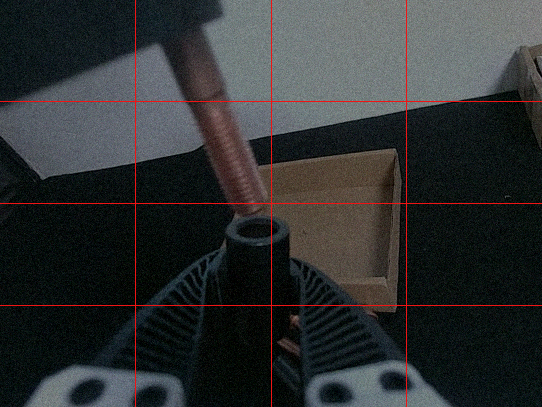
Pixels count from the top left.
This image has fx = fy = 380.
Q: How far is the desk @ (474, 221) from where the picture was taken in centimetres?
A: Approximately 32.8 centimeters
